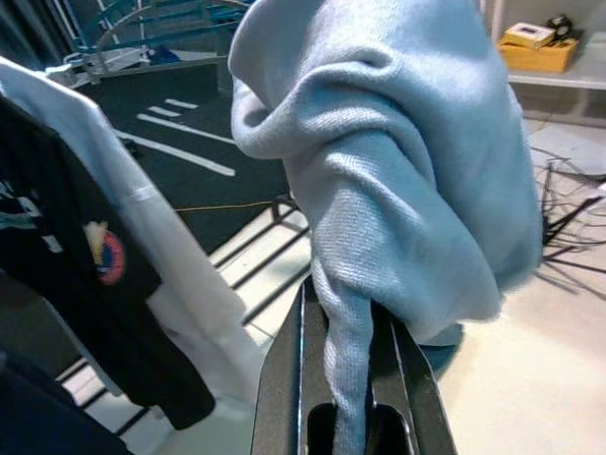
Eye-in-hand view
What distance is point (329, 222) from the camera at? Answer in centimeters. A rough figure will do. 8 centimetres
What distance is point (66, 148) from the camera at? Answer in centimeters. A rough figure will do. 50 centimetres
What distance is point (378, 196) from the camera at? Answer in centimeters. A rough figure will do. 8 centimetres
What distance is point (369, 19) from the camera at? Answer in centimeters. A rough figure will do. 10 centimetres
